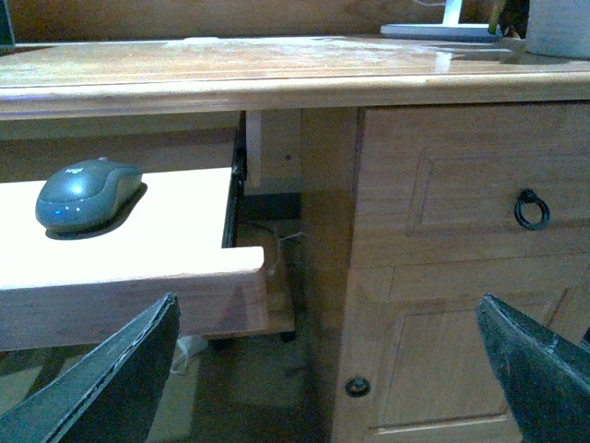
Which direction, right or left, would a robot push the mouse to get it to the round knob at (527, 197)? Right.
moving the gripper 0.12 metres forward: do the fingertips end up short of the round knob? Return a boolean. True
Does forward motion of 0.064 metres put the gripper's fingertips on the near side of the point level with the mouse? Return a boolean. True
